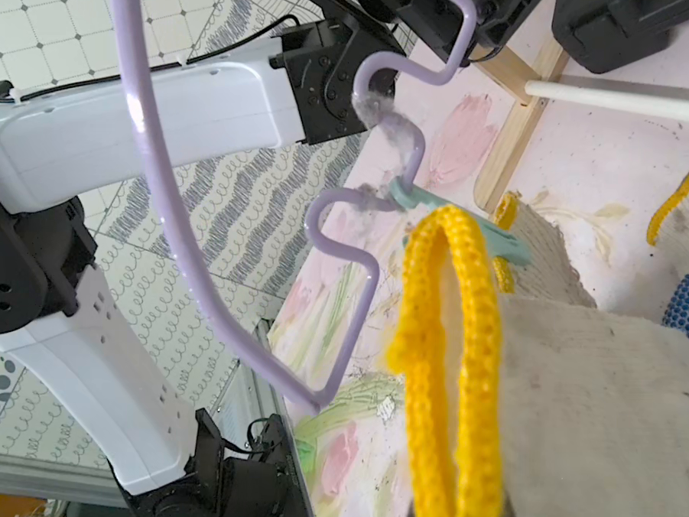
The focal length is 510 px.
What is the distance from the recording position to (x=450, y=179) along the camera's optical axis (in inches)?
20.90

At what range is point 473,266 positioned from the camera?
78 mm

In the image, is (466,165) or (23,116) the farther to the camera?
(466,165)

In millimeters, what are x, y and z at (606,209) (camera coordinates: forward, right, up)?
(337, 187, 32)

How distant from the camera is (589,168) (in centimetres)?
36.2

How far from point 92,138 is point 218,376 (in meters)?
0.607

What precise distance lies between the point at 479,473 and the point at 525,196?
385 mm

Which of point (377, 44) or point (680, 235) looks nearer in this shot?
point (680, 235)

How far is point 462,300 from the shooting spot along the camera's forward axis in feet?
0.258

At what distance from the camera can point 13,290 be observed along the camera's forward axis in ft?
1.222

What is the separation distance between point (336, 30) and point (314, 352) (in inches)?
16.72

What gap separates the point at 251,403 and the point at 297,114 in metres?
0.532

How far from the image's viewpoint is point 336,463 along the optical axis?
1.788ft

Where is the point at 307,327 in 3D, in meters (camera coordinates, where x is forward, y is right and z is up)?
(0.720, -0.041, -0.081)

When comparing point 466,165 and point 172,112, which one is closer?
point 172,112

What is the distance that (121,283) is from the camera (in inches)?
31.46

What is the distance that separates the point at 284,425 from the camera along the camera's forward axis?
0.674 meters
